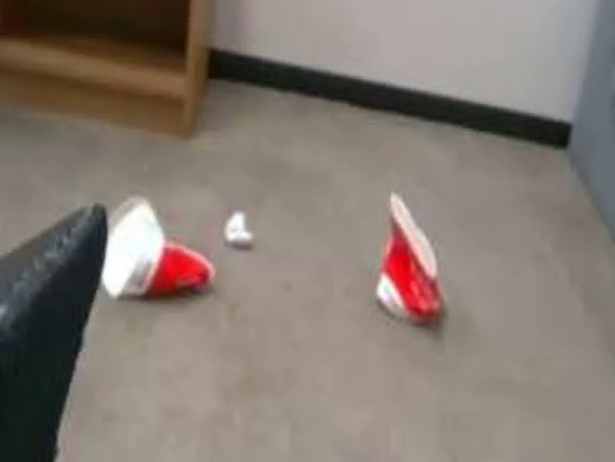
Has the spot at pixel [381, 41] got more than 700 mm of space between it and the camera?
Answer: yes
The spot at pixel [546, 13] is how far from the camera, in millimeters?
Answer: 1554 mm
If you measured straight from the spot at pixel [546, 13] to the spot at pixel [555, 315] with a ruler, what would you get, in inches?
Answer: 25.6 in
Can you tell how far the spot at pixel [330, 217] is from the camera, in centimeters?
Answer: 118.4 cm
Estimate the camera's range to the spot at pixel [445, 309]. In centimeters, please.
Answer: 103.9 cm
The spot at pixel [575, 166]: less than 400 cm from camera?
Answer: yes
